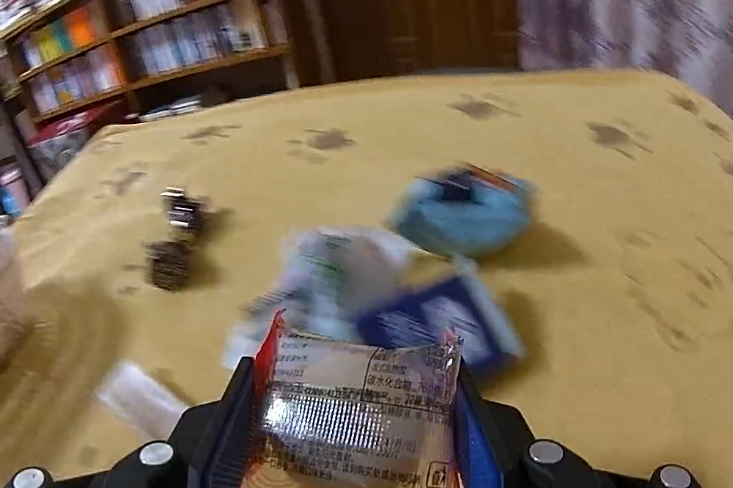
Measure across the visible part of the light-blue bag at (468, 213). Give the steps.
Actual span ~ 7.1 cm
Endpoints: (404, 194), (525, 231)
Span in pixels = sqrt((525 - 404)**2 + (231 - 194)**2) = 127 px
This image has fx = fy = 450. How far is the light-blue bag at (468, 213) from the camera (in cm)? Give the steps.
Distance = focal length * actual span / span in pixels = 450 * 7.1 / 127 = 25.2 cm
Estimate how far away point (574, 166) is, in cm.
32.0
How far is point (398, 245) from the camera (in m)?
0.270
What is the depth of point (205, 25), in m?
1.569
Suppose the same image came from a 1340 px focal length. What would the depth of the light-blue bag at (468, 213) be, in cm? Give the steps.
Distance = focal length * actual span / span in pixels = 1340 * 7.1 / 127 = 74.9 cm
